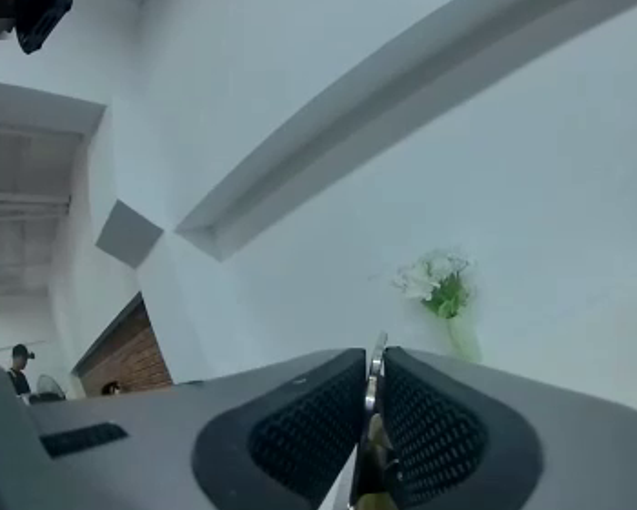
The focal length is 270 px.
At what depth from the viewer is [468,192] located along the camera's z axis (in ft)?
1.866

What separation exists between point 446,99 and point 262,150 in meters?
0.523

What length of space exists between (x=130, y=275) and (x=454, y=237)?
5.478 ft

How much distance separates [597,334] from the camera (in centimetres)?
42.9

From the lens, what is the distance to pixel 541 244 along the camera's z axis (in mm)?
489

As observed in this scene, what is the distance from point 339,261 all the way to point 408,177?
0.315 m

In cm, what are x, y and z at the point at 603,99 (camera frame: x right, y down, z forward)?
(61.8, -33.4, 33.9)

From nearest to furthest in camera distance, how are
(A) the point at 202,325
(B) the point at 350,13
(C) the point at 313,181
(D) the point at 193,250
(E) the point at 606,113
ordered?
(E) the point at 606,113 → (B) the point at 350,13 → (C) the point at 313,181 → (A) the point at 202,325 → (D) the point at 193,250

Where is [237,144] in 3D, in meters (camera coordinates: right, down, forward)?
(-0.248, -0.316, 0.776)

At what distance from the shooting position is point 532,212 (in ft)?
1.608

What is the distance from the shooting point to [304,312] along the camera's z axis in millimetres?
921

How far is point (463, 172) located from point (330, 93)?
0.382m

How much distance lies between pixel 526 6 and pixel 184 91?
1.176m

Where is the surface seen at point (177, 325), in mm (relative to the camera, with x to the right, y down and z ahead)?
(-555, 278, 1067)

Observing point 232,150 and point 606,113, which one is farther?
point 232,150

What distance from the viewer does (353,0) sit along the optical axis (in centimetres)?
50.3

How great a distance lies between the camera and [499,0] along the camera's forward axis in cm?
37.8

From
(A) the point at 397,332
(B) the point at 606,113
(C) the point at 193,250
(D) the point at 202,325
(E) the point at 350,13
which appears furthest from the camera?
(C) the point at 193,250

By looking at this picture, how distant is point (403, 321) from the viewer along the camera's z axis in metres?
0.722

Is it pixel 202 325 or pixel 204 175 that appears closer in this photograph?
pixel 204 175

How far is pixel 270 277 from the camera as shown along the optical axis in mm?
991

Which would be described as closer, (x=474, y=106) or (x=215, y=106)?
(x=474, y=106)

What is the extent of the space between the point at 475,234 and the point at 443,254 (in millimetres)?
144
